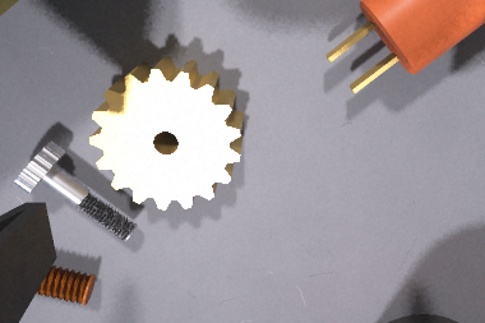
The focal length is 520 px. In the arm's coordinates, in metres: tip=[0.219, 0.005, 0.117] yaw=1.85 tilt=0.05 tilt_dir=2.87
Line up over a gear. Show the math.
Gear: at (175, 114)
Spot straight below the gripper: (270, 130)
Offset right in the image ≈ -0.029 m
Offset up in the image ≈ 0.012 m
Image right, in the arm's axes = (cos(yaw), sin(yaw)) = (cos(1.85), sin(1.85)) = (-0.276, 0.961)
Image up, in the arm's axes = (-sin(yaw), cos(yaw)) = (-0.961, -0.276)
Move = offset right × image right + offset up × image up = -0.029 × (-0.276, 0.961) + 0.012 × (-0.961, -0.276) = (-0.004, -0.031) m
New position = tip + move = (0.219, 0.005) + (-0.004, -0.031) = (0.215, -0.026) m
Length of the move = √((-0.004)² + (-0.031)²) = 0.031 m
Lined up before the move (within 0.02 m)? 0.031 ≥ 0.02, so no
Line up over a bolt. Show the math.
Bolt: at (72, 190)
Spot straight below the gripper: (270, 130)
Offset right in the image ≈ -0.067 m
Offset up in the image ≈ -0.017 m
Image right, in the arm's axes = (cos(yaw), sin(yaw)) = (cos(1.85), sin(1.85)) = (-0.276, 0.961)
Image up, in the arm's axes = (-sin(yaw), cos(yaw)) = (-0.961, -0.276)
Move = offset right × image right + offset up × image up = -0.067 × (-0.276, 0.961) + (-0.017) × (-0.961, -0.276) = (0.035, -0.060) m
New position = tip + move = (0.219, 0.005) + (0.035, -0.060) = (0.254, -0.055) m
Length of the move = √(0.035² + (-0.060)²) = 0.069 m
Lined up before the move (within 0.02 m)? 0.069 ≥ 0.02, so no
